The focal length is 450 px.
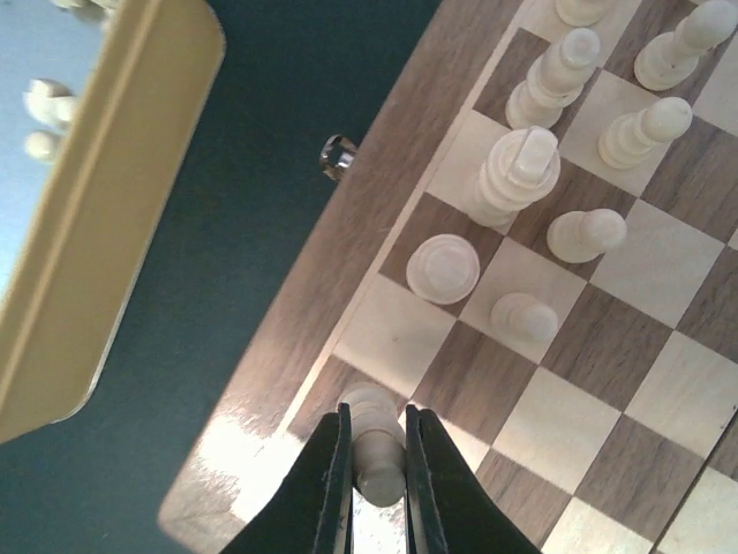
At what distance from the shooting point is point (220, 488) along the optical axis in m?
0.152

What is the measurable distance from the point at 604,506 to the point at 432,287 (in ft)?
0.330

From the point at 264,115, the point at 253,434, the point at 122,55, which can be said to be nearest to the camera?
the point at 122,55

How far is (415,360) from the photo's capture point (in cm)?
14.7

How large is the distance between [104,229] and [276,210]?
6.0cm

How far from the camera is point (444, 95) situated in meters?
0.146

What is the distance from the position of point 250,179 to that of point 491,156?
4.15 inches

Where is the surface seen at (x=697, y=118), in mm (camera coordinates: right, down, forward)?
(104, -50, 139)

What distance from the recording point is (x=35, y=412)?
154 mm

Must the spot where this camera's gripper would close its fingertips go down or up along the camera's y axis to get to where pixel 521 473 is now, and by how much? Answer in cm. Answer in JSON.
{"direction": "down", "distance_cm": 2.9}

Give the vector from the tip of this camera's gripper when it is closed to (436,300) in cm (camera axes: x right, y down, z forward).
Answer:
(1.4, -2.8, 0.8)

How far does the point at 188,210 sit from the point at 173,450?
0.096 m

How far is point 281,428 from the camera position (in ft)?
0.494

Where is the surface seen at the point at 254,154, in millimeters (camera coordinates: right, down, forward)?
(-43, -49, 176)

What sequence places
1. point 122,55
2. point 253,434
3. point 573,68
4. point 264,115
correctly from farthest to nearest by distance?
1. point 264,115
2. point 253,434
3. point 122,55
4. point 573,68

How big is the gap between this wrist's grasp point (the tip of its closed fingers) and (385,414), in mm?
8

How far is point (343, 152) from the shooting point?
15.7 cm

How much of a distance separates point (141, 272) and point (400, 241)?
10.7 cm

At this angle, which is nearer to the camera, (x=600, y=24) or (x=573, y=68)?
(x=573, y=68)

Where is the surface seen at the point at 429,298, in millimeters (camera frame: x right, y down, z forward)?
(15, 5, 104)

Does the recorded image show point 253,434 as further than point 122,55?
Yes

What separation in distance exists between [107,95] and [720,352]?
0.653 ft

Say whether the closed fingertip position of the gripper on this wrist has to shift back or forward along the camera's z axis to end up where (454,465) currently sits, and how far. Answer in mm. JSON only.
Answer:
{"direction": "back", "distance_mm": 29}

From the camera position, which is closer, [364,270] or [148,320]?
[364,270]

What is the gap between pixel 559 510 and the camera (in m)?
0.142

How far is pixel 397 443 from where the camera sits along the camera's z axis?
0.091m

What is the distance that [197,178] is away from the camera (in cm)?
17.9
